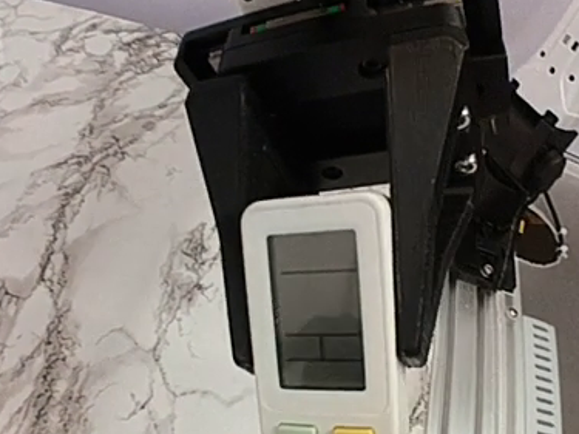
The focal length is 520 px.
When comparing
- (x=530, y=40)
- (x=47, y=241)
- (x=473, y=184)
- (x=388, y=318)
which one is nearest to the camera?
(x=388, y=318)

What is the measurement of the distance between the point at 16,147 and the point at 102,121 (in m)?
0.093

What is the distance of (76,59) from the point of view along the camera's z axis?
1.861 ft

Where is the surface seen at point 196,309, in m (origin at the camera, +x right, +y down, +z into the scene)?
(-0.069, 0.069, 0.382)

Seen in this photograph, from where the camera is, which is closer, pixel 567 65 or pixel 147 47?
pixel 567 65

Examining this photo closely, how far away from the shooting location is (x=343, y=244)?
11.4cm

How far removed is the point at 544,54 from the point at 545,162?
94 mm

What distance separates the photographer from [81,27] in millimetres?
619

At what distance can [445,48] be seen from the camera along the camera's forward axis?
120 millimetres

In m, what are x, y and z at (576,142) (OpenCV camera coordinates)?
(0.409, -0.107, 0.663)

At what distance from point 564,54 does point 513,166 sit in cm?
10.9

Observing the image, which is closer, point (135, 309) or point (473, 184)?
point (473, 184)

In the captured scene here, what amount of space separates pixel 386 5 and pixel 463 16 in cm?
2.2

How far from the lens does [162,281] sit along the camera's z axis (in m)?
0.392

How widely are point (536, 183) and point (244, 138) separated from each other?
377 millimetres

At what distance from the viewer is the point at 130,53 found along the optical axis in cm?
59.7

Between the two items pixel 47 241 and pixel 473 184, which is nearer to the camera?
pixel 473 184

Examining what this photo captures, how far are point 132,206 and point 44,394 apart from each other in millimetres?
183

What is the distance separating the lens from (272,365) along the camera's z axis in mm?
120

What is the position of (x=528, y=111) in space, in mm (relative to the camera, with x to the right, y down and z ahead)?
(207, -92, 415)

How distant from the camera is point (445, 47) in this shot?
0.394 feet

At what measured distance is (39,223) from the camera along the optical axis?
1.311ft

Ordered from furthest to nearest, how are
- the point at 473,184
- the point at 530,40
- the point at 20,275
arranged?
1. the point at 530,40
2. the point at 20,275
3. the point at 473,184
